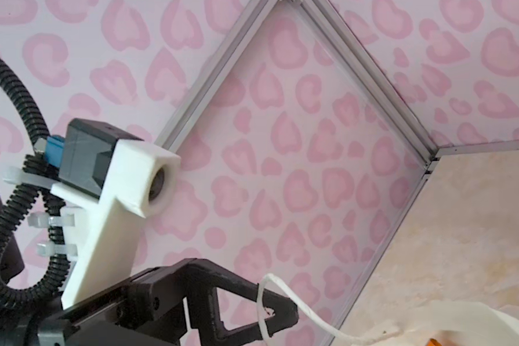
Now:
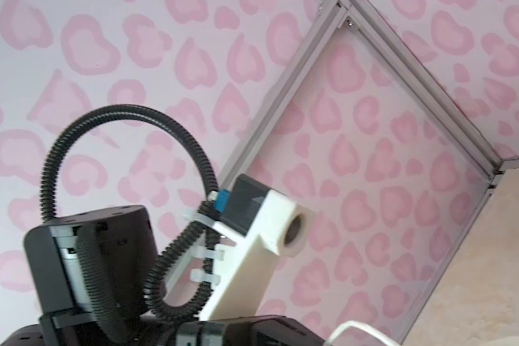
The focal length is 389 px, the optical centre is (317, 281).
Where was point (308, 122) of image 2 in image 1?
[249, 96]
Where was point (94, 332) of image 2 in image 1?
moved
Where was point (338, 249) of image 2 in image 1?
[280, 230]
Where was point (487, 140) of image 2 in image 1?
[424, 127]
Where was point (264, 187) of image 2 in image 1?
moved
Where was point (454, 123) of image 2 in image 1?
[394, 108]
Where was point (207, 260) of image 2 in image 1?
moved
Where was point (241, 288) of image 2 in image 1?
moved
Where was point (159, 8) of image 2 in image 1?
out of view
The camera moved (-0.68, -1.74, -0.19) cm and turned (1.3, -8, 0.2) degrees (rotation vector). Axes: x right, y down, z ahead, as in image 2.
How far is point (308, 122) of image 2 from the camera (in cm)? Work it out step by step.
Same point in image 1: (249, 96)
Lens distortion: small, but non-square pixels can throw off triangulation
Depth by eye ≈ 65.5 cm
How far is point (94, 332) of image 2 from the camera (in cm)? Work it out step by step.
Same point in image 1: it moved, so can't triangulate
Depth by eye ≈ 25.5 cm
